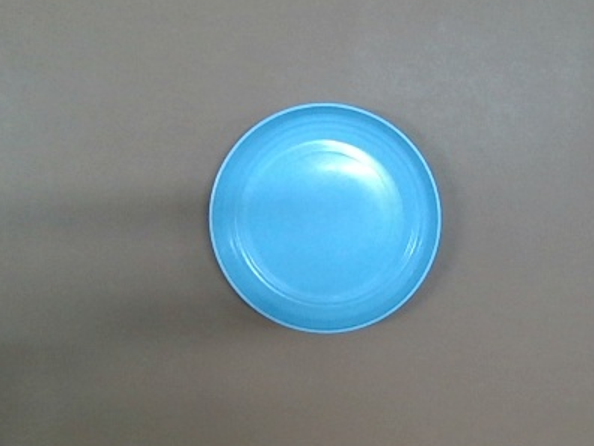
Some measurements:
the surface at (199, 104) depth - 20.3 in
the surface at (512, 187) depth - 19.6 in
the surface at (501, 370) depth - 20.5 in
the surface at (29, 312) depth - 21.9 in
the surface at (478, 350) depth - 20.5 in
the surface at (162, 300) depth - 21.4 in
dist the surface at (250, 169) to the surface at (162, 300) - 5.8 in
